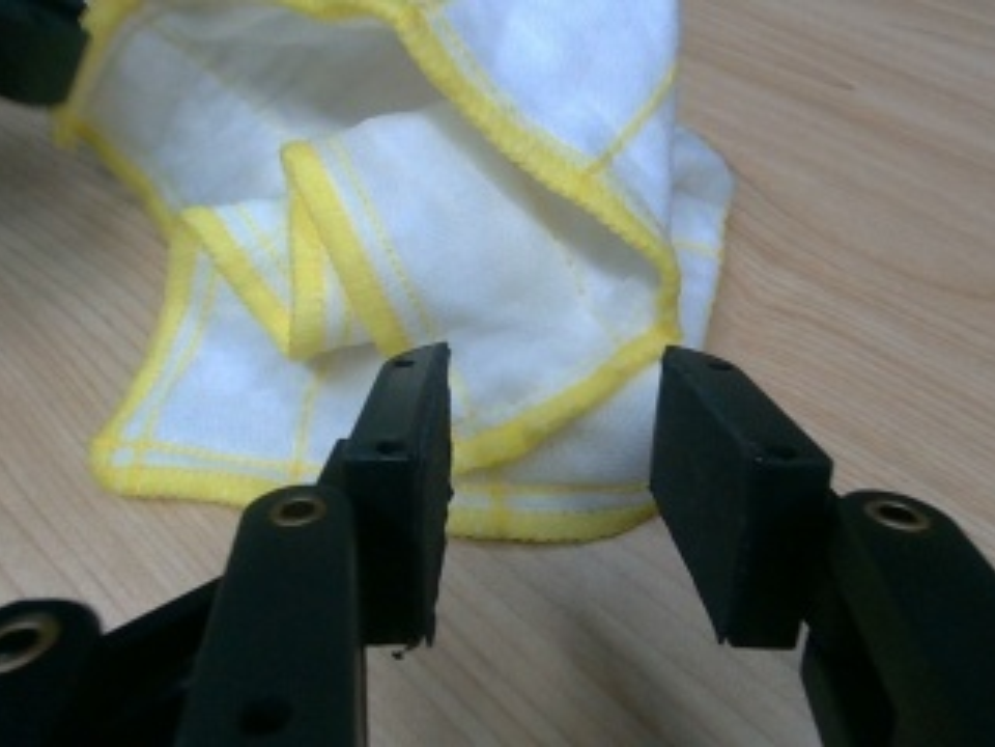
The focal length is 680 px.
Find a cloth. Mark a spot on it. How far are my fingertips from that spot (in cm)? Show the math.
Where the fingertips would meet: at (540, 412), depth ≈ 11.2 cm
Cloth: at (421, 178), depth ≈ 14.7 cm
Forward = object depth - fingertip depth = 14.7 - 11.2 = 3.5 cm
Right of the fingertips ≈ -2.3 cm
Down from the fingertips ≈ -4.9 cm
Total distance = √(forward² + right² + down²) = √(3.5² + (-2.3)² + (-4.9)²) = 6.4 cm
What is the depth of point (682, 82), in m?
0.234
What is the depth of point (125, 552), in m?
0.144
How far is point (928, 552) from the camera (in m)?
0.062
